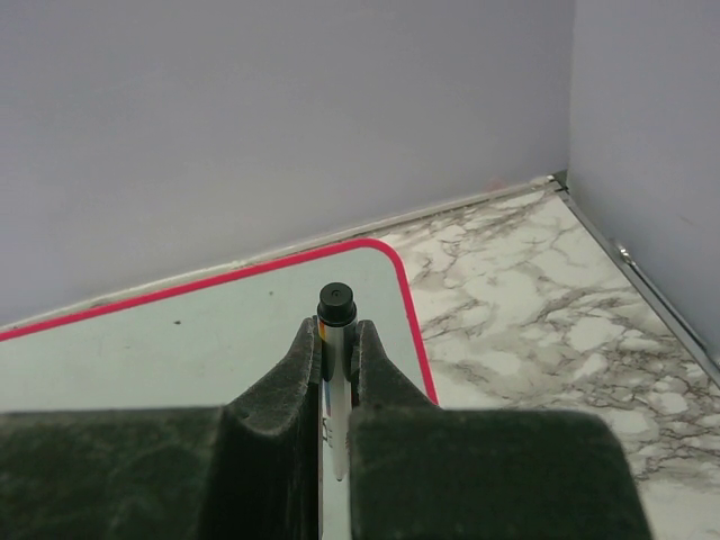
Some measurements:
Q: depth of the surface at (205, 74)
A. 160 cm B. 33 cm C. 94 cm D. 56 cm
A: D. 56 cm
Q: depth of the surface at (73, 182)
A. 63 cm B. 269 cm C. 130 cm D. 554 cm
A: A. 63 cm
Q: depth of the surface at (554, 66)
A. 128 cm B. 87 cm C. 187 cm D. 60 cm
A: D. 60 cm
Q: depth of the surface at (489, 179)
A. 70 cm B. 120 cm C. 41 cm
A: A. 70 cm
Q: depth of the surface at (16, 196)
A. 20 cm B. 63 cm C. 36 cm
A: B. 63 cm
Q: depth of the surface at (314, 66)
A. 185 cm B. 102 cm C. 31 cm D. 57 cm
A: D. 57 cm
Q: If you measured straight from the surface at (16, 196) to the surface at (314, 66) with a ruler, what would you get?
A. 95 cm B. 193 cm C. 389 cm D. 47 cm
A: D. 47 cm
